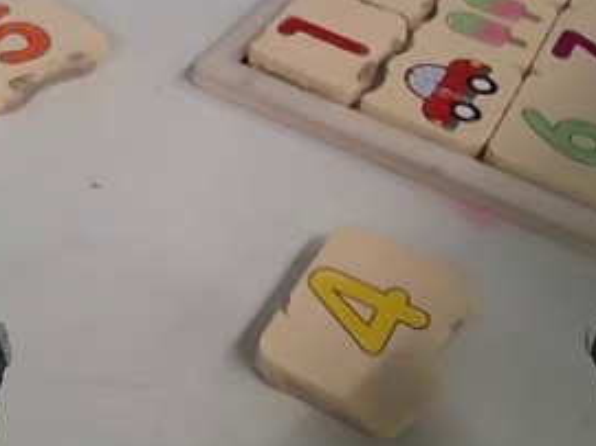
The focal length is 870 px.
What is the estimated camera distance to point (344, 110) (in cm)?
18.7

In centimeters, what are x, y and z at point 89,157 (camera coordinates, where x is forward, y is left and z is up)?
(16.6, 4.1, 1.3)

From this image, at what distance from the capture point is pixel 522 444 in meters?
0.14

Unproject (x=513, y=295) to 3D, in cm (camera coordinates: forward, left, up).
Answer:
(15.9, -3.9, -1.3)

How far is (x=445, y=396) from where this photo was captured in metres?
0.14

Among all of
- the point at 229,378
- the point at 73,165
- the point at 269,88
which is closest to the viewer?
the point at 229,378

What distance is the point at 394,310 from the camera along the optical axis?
146 mm

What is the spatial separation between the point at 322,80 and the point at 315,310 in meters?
0.06

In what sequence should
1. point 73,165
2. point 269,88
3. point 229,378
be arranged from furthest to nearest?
point 269,88 → point 73,165 → point 229,378

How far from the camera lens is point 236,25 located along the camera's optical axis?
205mm

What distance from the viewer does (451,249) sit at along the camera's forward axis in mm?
166

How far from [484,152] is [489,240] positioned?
2.4 cm

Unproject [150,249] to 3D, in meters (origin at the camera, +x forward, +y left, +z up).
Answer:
(0.152, 0.026, -0.005)

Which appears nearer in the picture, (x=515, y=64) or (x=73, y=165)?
(x=73, y=165)

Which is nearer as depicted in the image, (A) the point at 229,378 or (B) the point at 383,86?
(A) the point at 229,378

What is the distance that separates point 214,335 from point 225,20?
0.311 feet

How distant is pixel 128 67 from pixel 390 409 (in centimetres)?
9.8

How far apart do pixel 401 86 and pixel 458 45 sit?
2.5 cm

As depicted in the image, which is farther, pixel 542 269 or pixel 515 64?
pixel 515 64

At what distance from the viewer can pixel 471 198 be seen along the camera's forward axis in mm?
175

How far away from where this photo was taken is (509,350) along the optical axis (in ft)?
0.49

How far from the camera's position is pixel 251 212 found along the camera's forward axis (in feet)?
0.54
